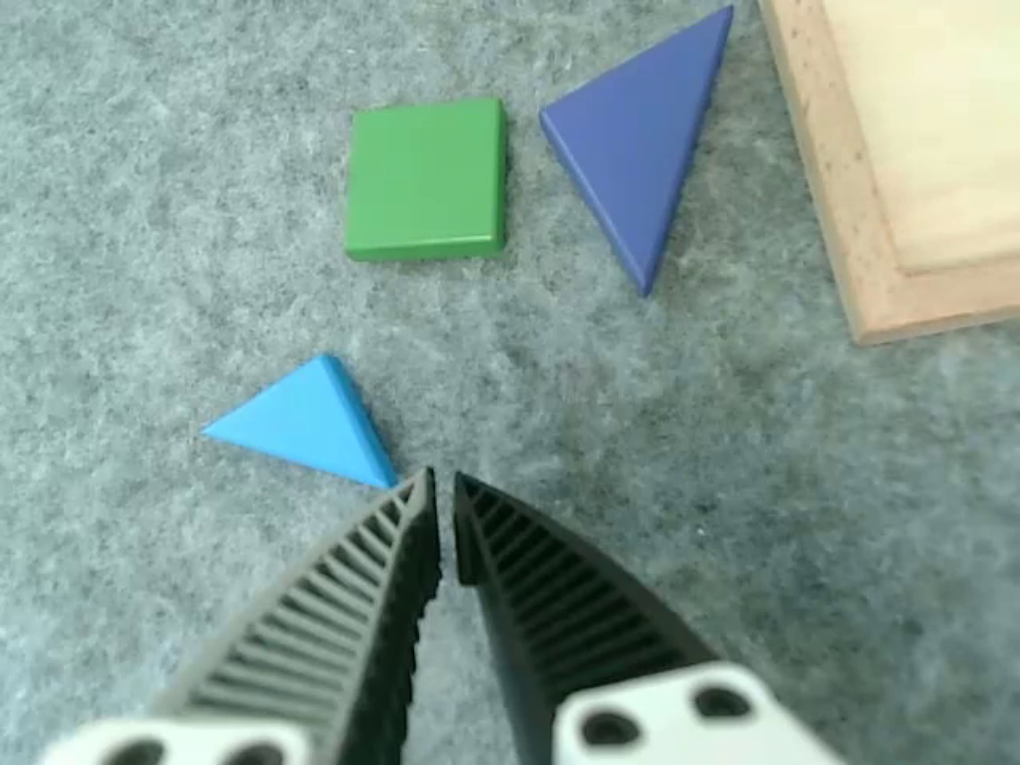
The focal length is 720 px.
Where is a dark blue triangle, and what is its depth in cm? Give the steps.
Pixel: (622, 134)
Edges: (545, 108), (692, 152)
Size in the image = sqrt((692 - 545)^2 + (152 - 108)^2) = 153 px
Physical size ≈ 3.5 cm
Depth = focal length * physical size / size in the image = 720 * 3.5 / 153 = 16.5 cm
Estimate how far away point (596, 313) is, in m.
0.16
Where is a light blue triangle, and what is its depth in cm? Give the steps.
Pixel: (309, 418)
Edges: (297, 463), (329, 356)
Size in the image = sqrt((329 - 297)^2 + (463 - 356)^2) = 112 px
Physical size ≈ 2.6 cm
Depth = focal length * physical size / size in the image = 720 * 2.6 / 112 = 16.7 cm
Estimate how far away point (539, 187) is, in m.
0.17
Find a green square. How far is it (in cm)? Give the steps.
Pixel: (426, 166)
Edges: (348, 180), (502, 180)
Size in the image = 502 - 348 = 154 px
Physical size ≈ 3.8 cm
Depth = focal length * physical size / size in the image = 720 * 3.8 / 154 = 17.8 cm
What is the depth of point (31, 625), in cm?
17.5
